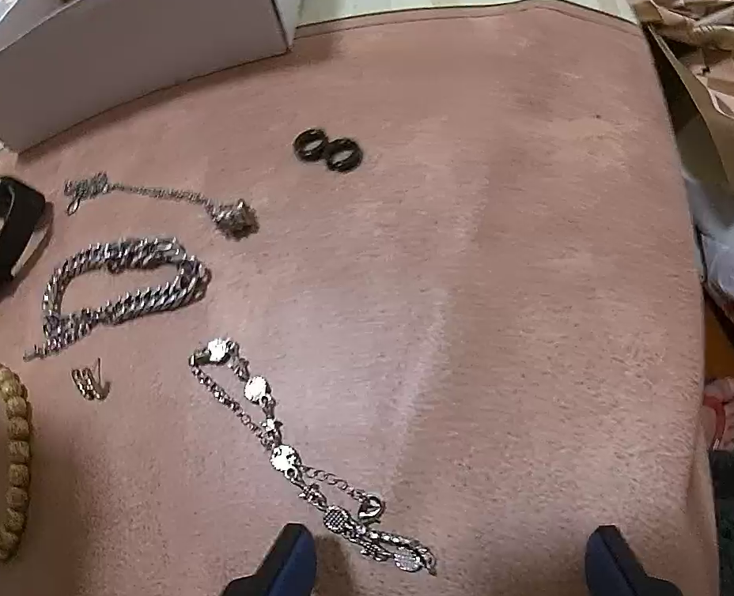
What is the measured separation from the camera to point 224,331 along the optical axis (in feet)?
0.504

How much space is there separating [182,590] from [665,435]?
0.153 meters

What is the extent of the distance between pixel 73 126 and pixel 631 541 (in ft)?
1.040

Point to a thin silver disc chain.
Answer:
(296, 455)

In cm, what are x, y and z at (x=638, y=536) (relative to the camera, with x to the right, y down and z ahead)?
(7.3, 6.2, 10.5)

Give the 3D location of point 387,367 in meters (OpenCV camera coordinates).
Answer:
(0.006, 0.020, 0.139)

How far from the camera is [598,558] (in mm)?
87

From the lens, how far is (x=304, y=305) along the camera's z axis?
0.151 meters

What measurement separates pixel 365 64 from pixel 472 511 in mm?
180

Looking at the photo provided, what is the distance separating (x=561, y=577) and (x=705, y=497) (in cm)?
5.6

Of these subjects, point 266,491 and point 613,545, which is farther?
point 266,491

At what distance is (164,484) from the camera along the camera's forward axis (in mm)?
137

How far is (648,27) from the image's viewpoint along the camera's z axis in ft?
1.543

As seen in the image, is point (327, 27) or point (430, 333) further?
point (327, 27)

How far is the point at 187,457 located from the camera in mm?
139

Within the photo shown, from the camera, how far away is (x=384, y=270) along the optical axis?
152 mm

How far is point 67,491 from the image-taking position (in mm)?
143

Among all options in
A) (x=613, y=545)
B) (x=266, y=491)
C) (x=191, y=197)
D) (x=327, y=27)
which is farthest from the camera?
(x=327, y=27)
